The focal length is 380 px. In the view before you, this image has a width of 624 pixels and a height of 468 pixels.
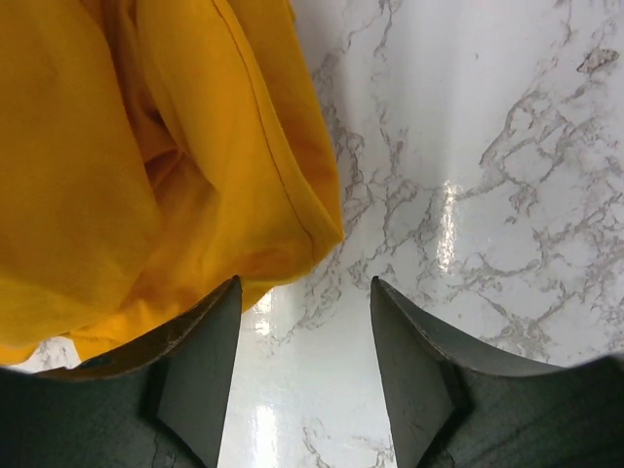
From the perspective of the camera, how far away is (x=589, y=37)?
0.448ft

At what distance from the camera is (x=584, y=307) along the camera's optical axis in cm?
15.6

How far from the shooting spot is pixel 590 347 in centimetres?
15.9

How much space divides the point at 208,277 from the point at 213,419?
0.072 metres

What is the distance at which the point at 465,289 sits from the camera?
0.164 m

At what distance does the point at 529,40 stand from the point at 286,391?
0.185 metres

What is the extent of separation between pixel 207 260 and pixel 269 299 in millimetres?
37

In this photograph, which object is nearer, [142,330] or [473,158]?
[473,158]

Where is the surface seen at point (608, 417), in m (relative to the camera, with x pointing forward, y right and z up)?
(0.036, 0.029, -0.017)

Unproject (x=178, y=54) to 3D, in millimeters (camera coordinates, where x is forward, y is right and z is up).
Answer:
(134, -47, 64)

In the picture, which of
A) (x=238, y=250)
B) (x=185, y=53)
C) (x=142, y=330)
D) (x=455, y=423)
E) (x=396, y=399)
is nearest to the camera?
(x=455, y=423)

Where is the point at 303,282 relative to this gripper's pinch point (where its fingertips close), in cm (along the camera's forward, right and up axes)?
(2.9, -0.1, -0.1)

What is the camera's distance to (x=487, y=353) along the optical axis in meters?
0.078

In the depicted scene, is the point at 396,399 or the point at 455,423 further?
the point at 396,399

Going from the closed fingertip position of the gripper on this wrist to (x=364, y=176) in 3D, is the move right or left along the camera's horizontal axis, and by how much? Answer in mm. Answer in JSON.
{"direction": "right", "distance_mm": 25}

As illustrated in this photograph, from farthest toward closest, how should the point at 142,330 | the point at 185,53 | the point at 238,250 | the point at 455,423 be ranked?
the point at 142,330, the point at 238,250, the point at 185,53, the point at 455,423

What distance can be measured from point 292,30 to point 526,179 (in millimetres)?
108

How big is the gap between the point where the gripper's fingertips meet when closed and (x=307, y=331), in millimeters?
42

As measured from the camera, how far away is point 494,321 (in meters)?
0.164

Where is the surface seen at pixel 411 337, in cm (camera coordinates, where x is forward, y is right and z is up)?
(9.1, 2.4, -2.4)

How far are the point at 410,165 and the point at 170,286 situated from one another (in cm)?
12.1

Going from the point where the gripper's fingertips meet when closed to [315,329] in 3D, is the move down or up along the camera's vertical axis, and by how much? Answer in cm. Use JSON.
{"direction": "down", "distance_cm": 2.4}

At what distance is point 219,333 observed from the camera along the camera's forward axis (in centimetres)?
11.3

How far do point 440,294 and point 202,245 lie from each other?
0.108m

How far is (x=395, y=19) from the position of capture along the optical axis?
5.81 inches

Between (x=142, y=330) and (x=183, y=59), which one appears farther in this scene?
(x=142, y=330)

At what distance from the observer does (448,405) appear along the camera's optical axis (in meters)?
0.067
